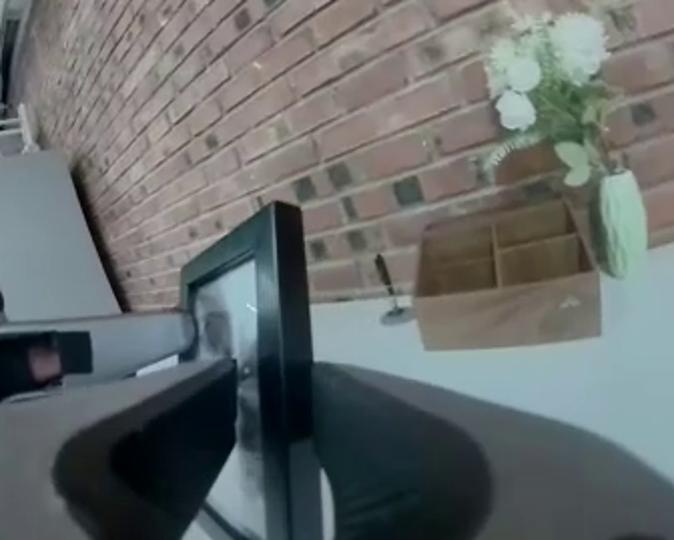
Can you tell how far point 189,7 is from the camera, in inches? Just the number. 17.7
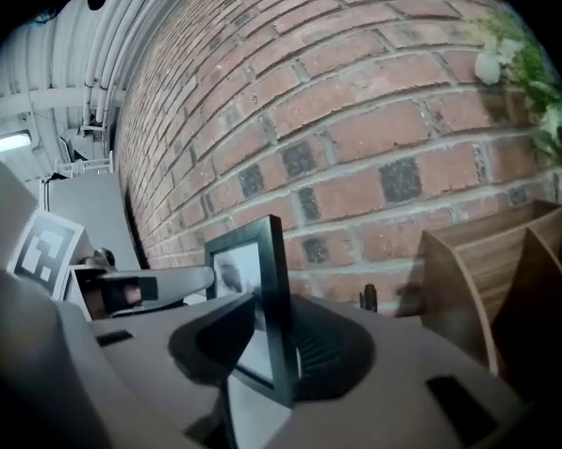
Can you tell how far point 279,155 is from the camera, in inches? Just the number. 6.8
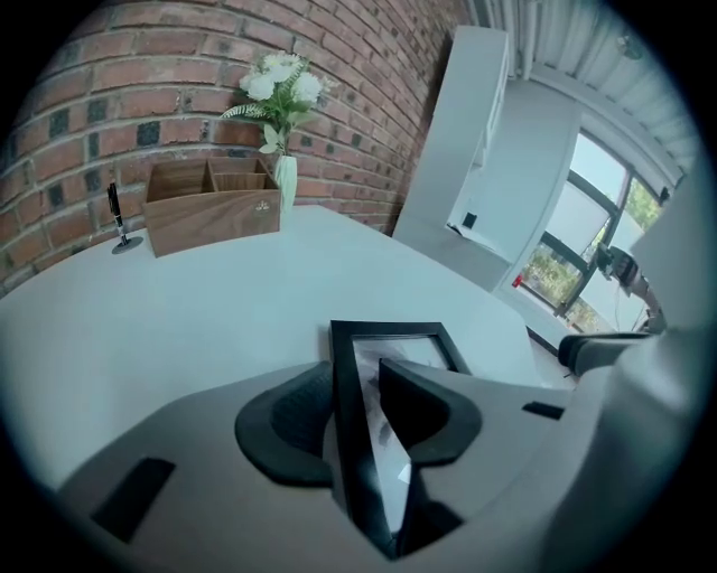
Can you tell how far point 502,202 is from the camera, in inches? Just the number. 47.0
